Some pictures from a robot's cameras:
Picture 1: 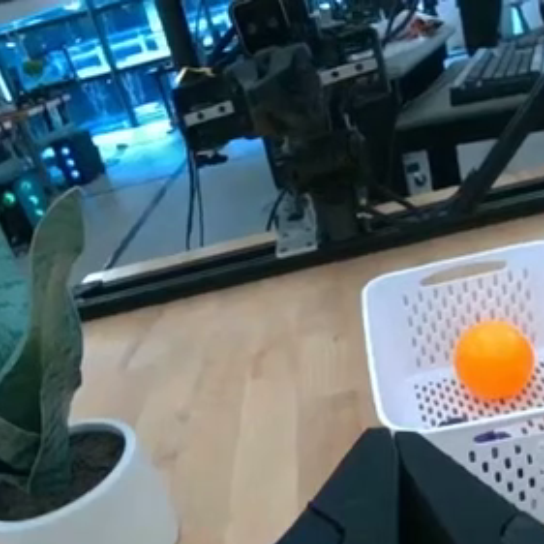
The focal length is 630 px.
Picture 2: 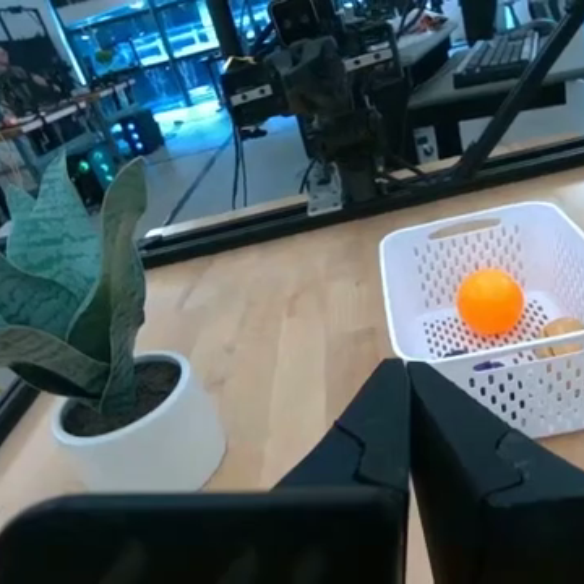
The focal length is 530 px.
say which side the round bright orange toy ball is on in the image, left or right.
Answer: right
